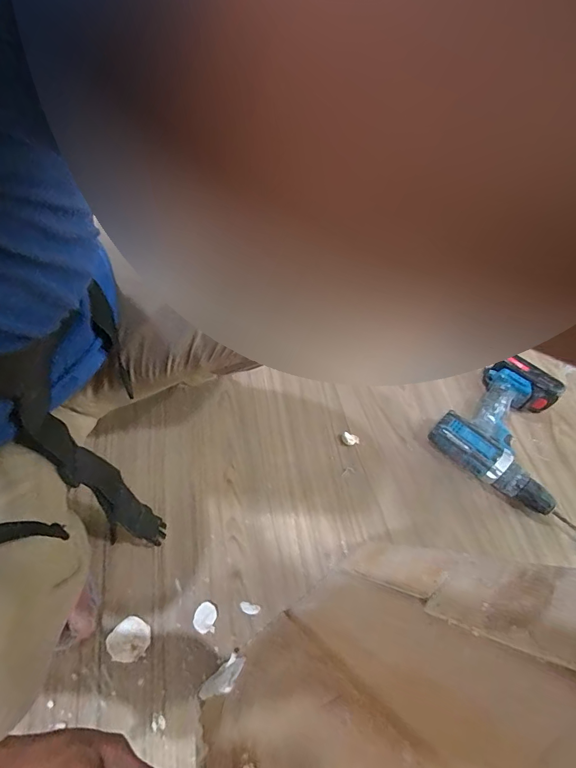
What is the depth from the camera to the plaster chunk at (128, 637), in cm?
49.8
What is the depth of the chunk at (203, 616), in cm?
51.3
